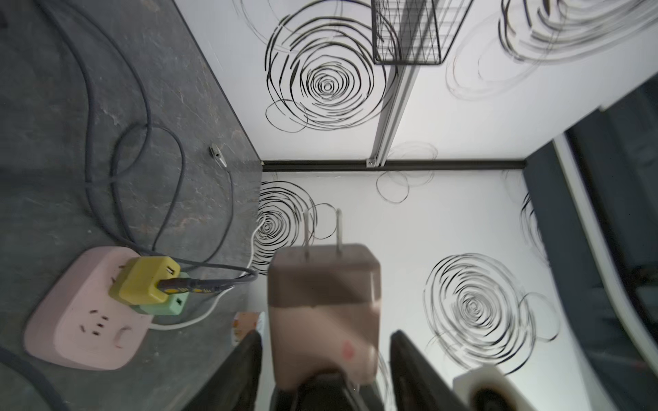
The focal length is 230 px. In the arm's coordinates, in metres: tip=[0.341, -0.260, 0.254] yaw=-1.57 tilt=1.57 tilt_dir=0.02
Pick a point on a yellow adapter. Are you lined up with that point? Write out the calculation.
Yellow adapter: pixel (146, 281)
Spot straight below the gripper: left of the picture
Offset right in the picture ~ 0.065 m
Offset up in the picture ~ 0.107 m
Picture right, in the arm's axes = (cos(yaw), sin(yaw)) = (cos(-1.57), sin(-1.57)) = (0.001, -1.000)
Picture up, in the arm's axes = (-sin(yaw), cos(yaw)) = (1.000, 0.001)
Move = offset right * picture right + offset up * picture up = 0.065 * (0.001, -1.000) + 0.107 * (1.000, 0.001) = (0.107, -0.065) m
Target = tip + move = (0.341, -0.260) + (0.107, -0.065) = (0.448, -0.325) m
Length of the move = sqrt(0.107**2 + (-0.065)**2) = 0.125 m
Lined up (within 0.02 m)? 0.125 >= 0.02, so no
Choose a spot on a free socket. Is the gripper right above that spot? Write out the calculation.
Free socket: pixel (96, 321)
Spot straight below the gripper: left of the picture
Offset right in the picture ~ 0.086 m
Offset up in the picture ~ 0.083 m
Picture right, in the arm's axes = (cos(yaw), sin(yaw)) = (cos(-1.57), sin(-1.57)) = (0.001, -1.000)
Picture up, in the arm's axes = (-sin(yaw), cos(yaw)) = (1.000, 0.001)
Move = offset right * picture right + offset up * picture up = 0.086 * (0.001, -1.000) + 0.083 * (1.000, 0.001) = (0.083, -0.086) m
Target = tip + move = (0.341, -0.260) + (0.083, -0.086) = (0.424, -0.346) m
Length of the move = sqrt(0.083**2 + (-0.086)**2) = 0.120 m
Lined up (within 0.02 m)? 0.120 >= 0.02, so no
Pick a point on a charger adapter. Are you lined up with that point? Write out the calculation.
Charger adapter: pixel (324, 285)
Spot straight below the gripper: left of the picture
Offset right in the picture ~ -0.031 m (as if seen from straight overhead; perspective puts the point's pixel right of the landing spot)
Offset up in the picture ~ -0.005 m
Picture right, in the arm's axes = (cos(yaw), sin(yaw)) = (cos(-1.57), sin(-1.57)) = (0.001, -1.000)
Picture up, in the arm's axes = (-sin(yaw), cos(yaw)) = (1.000, 0.001)
Move = offset right * picture right + offset up * picture up = -0.031 * (0.001, -1.000) + (-0.005) * (1.000, 0.001) = (-0.005, 0.031) m
Target = tip + move = (0.341, -0.260) + (-0.005, 0.031) = (0.336, -0.229) m
Length of the move = sqrt((-0.005)**2 + 0.031**2) = 0.031 m
Lined up (within 0.02 m)? 0.031 >= 0.02, so no
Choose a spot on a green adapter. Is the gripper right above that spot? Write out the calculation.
Green adapter: pixel (167, 305)
Spot straight below the gripper: left of the picture
Offset right in the picture ~ 0.100 m
Offset up in the picture ~ 0.112 m
Picture right, in the arm's axes = (cos(yaw), sin(yaw)) = (cos(-1.57), sin(-1.57)) = (0.001, -1.000)
Picture up, in the arm's axes = (-sin(yaw), cos(yaw)) = (1.000, 0.001)
Move = offset right * picture right + offset up * picture up = 0.100 * (0.001, -1.000) + 0.112 * (1.000, 0.001) = (0.112, -0.100) m
Target = tip + move = (0.341, -0.260) + (0.112, -0.100) = (0.453, -0.360) m
Length of the move = sqrt(0.112**2 + (-0.100)**2) = 0.150 m
Lined up (within 0.02 m)? 0.150 >= 0.02, so no
